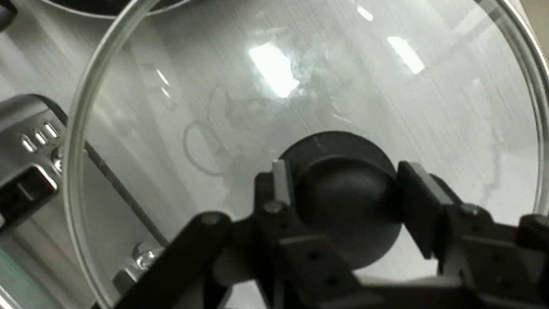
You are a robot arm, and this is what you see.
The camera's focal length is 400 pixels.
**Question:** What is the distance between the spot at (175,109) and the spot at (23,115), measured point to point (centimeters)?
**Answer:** 14.3 centimeters or so.

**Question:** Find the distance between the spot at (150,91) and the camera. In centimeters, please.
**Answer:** Approximately 40.9 centimeters.

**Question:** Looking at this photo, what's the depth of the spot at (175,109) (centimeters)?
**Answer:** Roughly 41.4 centimeters.

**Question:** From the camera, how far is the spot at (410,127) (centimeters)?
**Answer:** I'd say 39.4 centimeters.

